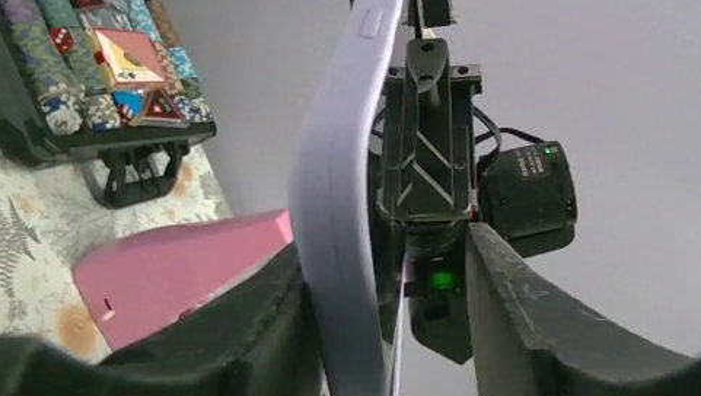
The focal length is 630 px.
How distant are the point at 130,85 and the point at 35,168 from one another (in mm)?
137

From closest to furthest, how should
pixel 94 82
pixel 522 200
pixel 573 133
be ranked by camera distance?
pixel 522 200 → pixel 94 82 → pixel 573 133

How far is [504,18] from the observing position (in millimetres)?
830

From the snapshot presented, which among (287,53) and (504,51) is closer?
(504,51)

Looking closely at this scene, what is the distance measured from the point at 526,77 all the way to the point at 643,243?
27.7 centimetres

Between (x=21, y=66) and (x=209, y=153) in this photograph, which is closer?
(x=21, y=66)

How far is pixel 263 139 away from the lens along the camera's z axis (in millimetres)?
948

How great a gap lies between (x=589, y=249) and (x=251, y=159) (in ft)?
1.66

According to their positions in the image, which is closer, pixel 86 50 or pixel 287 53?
pixel 86 50

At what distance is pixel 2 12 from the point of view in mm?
581

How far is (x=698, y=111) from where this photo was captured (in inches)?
30.64

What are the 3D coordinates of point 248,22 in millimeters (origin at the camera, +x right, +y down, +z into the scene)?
(-148, -259, 926)

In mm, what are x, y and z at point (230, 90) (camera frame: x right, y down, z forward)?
(-176, -161, 949)

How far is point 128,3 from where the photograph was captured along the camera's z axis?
0.76 meters

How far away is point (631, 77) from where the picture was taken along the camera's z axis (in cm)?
79.5

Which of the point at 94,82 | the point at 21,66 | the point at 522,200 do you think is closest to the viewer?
the point at 522,200

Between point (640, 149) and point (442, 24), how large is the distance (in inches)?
21.75

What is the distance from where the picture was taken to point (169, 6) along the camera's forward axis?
0.95 metres

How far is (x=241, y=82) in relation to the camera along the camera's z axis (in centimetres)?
94.3

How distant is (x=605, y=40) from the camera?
79.8 cm

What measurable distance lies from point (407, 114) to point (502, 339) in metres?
0.19

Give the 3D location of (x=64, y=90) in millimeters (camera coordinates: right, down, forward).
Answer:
(-262, -100, 598)

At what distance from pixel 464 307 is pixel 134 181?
0.45m
